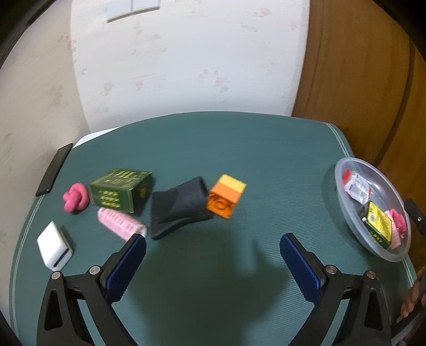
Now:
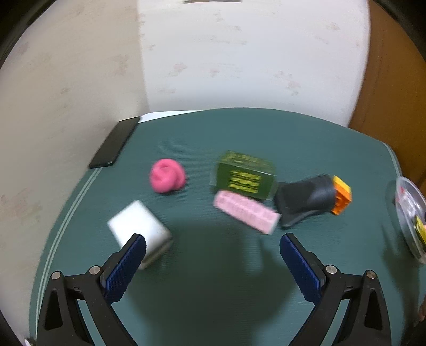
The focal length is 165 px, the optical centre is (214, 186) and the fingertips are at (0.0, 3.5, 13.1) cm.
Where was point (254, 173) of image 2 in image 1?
[112, 190]
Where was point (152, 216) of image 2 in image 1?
[58, 233]
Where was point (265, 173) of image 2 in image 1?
[121, 189]
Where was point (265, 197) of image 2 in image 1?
[129, 210]
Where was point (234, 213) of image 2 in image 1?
[110, 227]
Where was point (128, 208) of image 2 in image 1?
[46, 228]
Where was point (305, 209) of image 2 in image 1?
[172, 218]
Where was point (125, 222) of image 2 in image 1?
[43, 239]
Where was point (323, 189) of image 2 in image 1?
[187, 196]
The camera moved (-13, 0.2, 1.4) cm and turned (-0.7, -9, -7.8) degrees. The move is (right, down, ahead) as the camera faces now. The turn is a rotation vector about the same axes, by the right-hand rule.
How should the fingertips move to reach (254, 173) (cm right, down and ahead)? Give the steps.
Same point in image 1: (112, 190)
Lens distortion: too large to triangulate
Depth by eye: about 16.4 cm
Right of the camera = (x - centre x) * depth / focal length = (254 - 214) * 16.4 / 165 = 4.0 cm
Down from the camera = (y - centre y) * depth / focal length = (173 - 186) * 16.4 / 165 = -1.3 cm
Offset = (right, down, depth) - fingertips = (4.0, -1.3, 16.4) - (0.0, 3.5, 13.1) = (4.0, -4.8, 3.3) cm
If I closed now, would that point be between the fingertips? no
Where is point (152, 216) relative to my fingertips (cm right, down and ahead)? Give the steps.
Same point in image 1: (58, 233)
Lens distortion: too large to triangulate
Depth by eye: about 15.5 cm
Right of the camera: about -6.2 cm
Down from the camera: about 3.0 cm
Offset = (right, down, depth) - fingertips = (-6.2, 3.0, 15.5) - (0.0, 3.5, 13.1) = (-6.2, -0.5, 2.4) cm
If I closed now, would that point be between the fingertips? no
